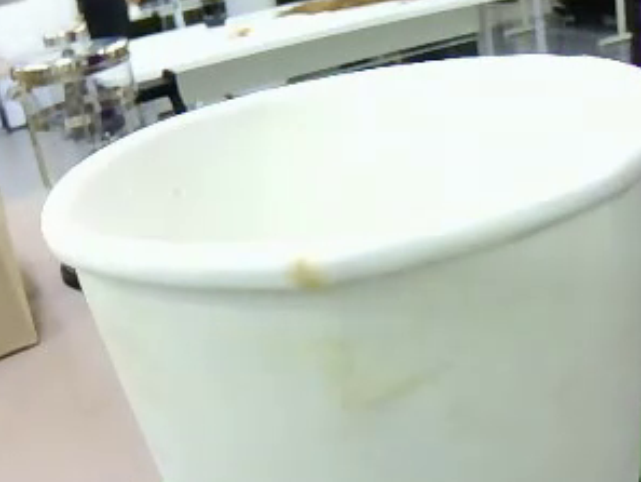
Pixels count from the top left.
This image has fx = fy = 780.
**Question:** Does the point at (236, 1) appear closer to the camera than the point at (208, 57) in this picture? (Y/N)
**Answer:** N

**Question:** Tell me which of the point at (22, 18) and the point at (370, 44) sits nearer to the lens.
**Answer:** point at (370, 44)

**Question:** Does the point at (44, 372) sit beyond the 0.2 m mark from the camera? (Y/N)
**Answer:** Y

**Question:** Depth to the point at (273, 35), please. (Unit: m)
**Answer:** 1.62

